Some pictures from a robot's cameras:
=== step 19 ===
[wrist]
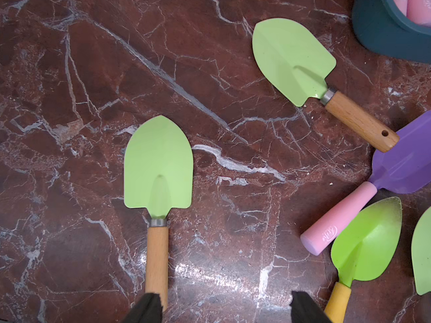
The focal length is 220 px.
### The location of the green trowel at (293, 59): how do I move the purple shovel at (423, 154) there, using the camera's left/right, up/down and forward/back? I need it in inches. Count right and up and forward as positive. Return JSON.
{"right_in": -6.1, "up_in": 4.0, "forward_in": -0.2}

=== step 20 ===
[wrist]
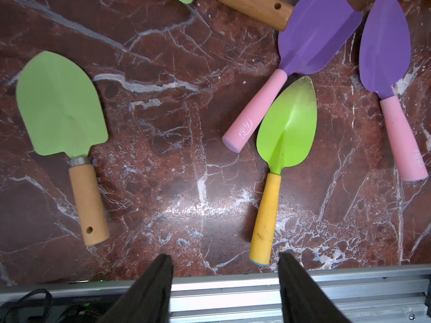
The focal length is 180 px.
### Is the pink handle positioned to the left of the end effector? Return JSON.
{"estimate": false}

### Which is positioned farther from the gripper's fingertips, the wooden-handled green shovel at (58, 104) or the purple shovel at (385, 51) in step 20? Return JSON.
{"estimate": "purple shovel"}

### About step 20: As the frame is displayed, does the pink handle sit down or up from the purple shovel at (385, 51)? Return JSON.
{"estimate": "down"}

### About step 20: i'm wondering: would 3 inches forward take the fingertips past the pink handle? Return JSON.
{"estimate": false}

